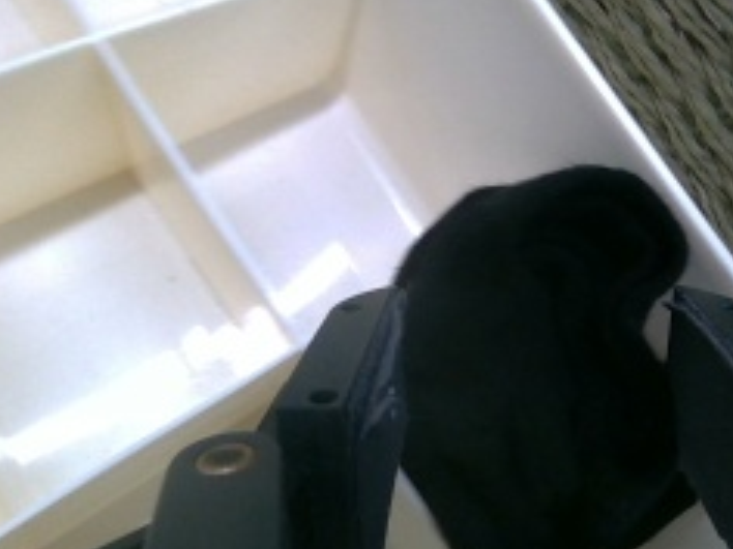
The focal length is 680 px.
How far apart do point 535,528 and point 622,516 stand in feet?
0.044

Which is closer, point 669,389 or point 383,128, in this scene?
point 669,389

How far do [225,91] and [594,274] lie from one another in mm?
95

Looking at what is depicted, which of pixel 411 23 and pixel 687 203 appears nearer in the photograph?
pixel 687 203

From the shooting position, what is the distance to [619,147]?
0.109m

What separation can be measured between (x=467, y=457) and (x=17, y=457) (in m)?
0.094

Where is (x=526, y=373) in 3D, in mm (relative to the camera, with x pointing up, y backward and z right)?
(-16, -106, 26)

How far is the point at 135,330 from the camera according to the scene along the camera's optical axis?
156 millimetres

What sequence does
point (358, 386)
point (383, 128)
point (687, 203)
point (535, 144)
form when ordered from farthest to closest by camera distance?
point (383, 128) → point (535, 144) → point (687, 203) → point (358, 386)

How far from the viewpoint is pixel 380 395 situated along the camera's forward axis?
0.081 meters

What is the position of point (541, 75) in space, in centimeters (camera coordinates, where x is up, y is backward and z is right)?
(3.5, -11.7, 3.1)

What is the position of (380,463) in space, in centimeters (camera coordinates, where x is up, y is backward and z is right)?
(-2.3, -8.0, 0.2)

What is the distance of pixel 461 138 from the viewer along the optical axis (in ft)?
0.487

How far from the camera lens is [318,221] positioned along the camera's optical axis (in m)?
0.171

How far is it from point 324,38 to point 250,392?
9.6 cm

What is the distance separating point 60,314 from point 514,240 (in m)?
0.100

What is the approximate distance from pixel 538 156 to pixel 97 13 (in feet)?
0.378

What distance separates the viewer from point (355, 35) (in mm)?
164

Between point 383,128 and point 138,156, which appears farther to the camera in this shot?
point 383,128

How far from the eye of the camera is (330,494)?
0.071m

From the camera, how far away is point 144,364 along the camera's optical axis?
0.505 ft

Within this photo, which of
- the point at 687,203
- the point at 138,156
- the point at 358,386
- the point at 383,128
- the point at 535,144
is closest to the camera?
the point at 358,386

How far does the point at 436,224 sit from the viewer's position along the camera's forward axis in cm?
10.6
